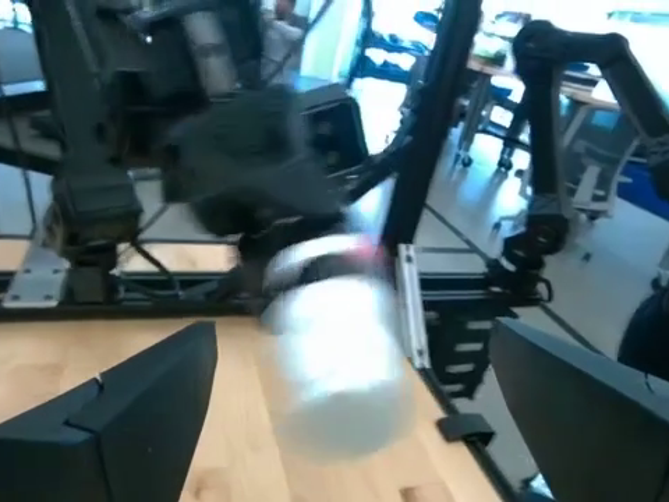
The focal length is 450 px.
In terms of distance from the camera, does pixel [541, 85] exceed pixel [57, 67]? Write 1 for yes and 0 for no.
1
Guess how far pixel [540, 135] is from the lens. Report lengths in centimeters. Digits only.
64.2
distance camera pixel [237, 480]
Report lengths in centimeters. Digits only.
36.4
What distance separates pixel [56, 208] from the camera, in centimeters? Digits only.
43.3
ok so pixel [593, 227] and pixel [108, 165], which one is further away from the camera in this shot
pixel [593, 227]
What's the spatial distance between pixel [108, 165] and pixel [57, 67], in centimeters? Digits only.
9.4
